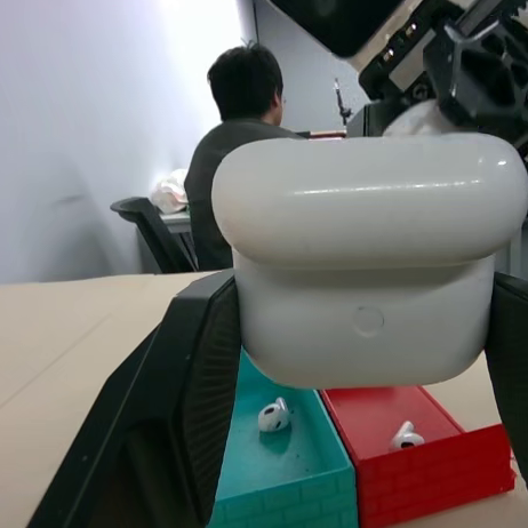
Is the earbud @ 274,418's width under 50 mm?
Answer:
yes
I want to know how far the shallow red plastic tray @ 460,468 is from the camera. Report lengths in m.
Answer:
0.231
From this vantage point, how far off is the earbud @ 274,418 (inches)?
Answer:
11.8
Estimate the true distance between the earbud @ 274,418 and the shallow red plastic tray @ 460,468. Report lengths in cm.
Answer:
12.4
